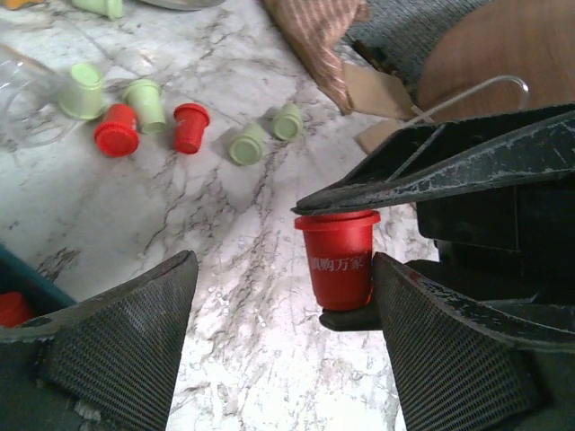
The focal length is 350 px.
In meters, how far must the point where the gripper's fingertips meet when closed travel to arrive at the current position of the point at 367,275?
0.041

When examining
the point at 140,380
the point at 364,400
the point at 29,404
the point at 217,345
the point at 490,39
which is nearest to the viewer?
the point at 29,404

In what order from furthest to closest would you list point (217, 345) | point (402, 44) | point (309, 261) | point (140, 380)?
1. point (402, 44)
2. point (217, 345)
3. point (309, 261)
4. point (140, 380)

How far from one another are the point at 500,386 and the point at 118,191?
31.2 cm

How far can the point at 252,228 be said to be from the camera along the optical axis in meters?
0.351

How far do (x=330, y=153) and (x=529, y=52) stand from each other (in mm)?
328

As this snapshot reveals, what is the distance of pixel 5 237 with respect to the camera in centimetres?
25.1

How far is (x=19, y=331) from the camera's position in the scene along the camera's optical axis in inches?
2.70

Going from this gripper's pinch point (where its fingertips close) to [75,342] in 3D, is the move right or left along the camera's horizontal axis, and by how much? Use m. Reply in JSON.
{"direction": "left", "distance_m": 0.035}

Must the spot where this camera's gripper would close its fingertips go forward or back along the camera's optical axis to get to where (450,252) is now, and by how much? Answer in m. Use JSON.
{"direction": "forward", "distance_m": 0.038}

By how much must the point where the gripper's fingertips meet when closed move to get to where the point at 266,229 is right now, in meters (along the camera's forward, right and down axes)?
(0.208, -0.015, -0.005)

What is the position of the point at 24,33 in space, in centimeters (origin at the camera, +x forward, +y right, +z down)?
(33.6, -25.3, -17.7)

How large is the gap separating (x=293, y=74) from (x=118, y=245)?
0.348m

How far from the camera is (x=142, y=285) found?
103 mm

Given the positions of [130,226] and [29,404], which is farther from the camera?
[130,226]

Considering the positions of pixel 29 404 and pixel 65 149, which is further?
pixel 65 149

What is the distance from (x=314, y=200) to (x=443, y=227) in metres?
0.083

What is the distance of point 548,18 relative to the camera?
1.571 ft

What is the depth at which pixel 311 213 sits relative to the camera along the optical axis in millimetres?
138

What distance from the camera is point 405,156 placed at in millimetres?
172

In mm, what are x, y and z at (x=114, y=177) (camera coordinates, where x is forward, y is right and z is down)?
(310, -153, -35)

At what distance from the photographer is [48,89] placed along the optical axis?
1.015ft

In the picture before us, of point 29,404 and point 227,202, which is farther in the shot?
point 227,202

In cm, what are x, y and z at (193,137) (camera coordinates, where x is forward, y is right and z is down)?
(33.9, -9.0, -7.6)

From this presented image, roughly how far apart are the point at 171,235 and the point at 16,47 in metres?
0.232

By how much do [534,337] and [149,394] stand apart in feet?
0.323

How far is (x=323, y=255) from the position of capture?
14.3 cm
